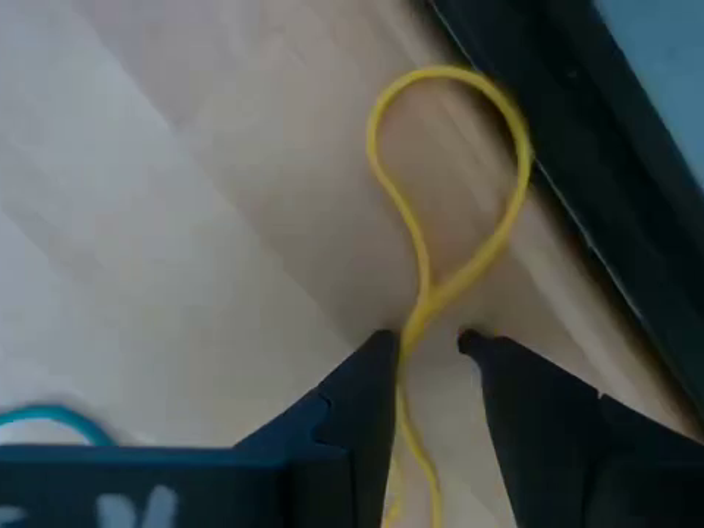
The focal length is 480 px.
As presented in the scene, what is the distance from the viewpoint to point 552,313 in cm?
8.9

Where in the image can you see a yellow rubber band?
[443,191]

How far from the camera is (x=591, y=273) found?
3.39 inches

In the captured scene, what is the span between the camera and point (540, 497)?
0.07 meters

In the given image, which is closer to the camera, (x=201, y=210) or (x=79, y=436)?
(x=201, y=210)

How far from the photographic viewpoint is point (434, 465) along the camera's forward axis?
10.7cm

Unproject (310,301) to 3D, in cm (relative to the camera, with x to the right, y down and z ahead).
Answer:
(-0.8, 0.8, 9.7)

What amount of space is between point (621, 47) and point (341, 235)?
57 millimetres

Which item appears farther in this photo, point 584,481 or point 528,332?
point 528,332

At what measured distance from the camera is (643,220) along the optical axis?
8.1cm

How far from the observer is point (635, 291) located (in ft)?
0.28

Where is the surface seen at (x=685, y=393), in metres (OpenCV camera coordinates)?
(0.067, 0.026, 0.091)

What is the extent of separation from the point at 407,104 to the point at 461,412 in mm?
64

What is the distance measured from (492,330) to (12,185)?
10.4 centimetres

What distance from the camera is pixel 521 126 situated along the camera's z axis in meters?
0.08

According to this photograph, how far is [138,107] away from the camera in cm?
9.2

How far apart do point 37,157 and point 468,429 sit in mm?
106

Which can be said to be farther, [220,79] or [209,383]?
[209,383]
